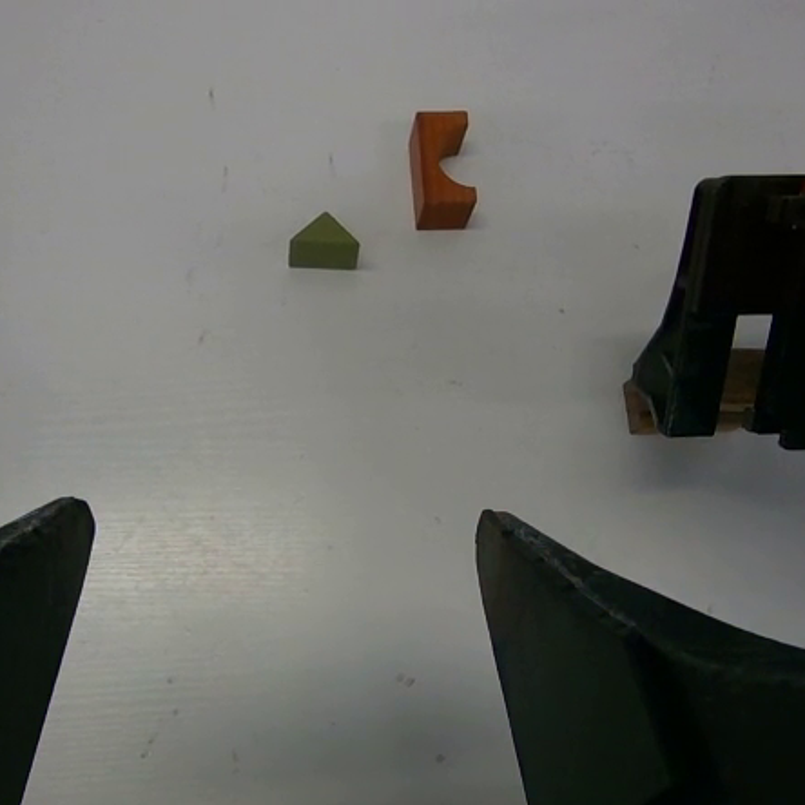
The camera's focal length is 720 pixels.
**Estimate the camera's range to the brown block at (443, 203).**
It's 39.3cm away.

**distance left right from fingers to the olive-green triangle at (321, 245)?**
It comes to 1.1cm right.

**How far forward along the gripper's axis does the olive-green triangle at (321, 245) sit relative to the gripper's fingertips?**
Around 24.6cm to go.

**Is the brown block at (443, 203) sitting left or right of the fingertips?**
Right, judging by the image.

